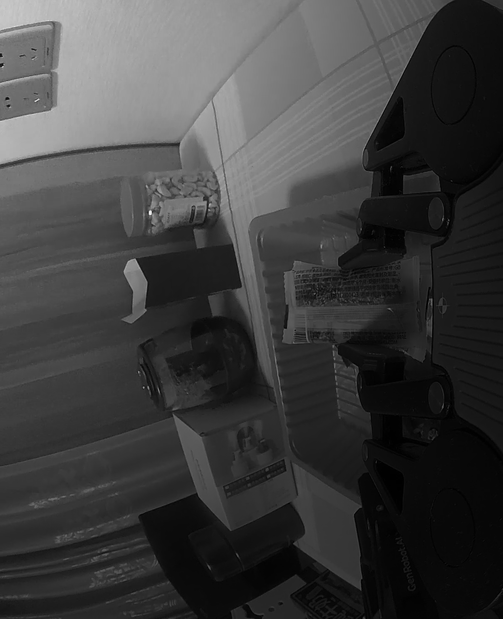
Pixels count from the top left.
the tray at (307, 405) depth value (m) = 0.328
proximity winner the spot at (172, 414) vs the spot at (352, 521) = spot at (352, 521)
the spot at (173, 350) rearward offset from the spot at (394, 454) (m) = 0.360
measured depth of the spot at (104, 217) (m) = 0.481
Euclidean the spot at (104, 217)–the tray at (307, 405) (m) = 0.435
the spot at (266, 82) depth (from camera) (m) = 0.305
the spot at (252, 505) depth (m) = 0.421
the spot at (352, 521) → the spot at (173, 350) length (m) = 0.355
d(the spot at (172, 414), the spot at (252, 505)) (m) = 0.213
